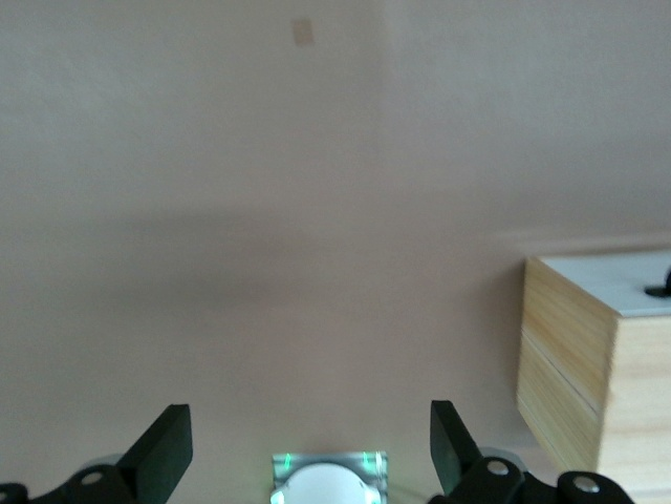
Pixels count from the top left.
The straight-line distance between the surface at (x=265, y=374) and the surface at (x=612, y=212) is 0.557 meters.
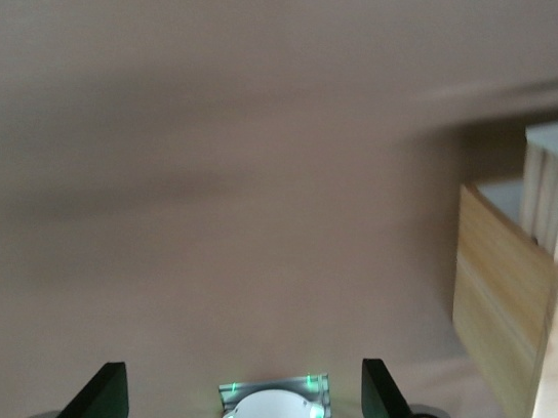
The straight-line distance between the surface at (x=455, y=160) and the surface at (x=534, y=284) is 0.183 meters.
